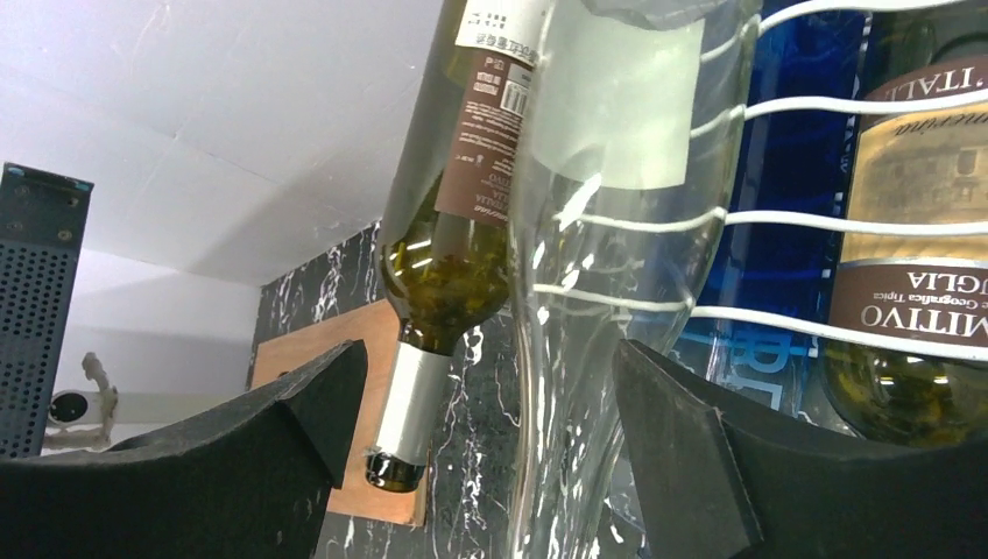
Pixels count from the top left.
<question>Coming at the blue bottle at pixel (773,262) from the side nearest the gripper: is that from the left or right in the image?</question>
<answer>Left</answer>
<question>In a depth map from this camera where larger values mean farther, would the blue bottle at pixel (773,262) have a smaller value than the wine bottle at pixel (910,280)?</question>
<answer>No</answer>
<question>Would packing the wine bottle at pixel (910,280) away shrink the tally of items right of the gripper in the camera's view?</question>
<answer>Yes</answer>
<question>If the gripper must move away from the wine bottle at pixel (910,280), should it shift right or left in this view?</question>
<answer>Left</answer>
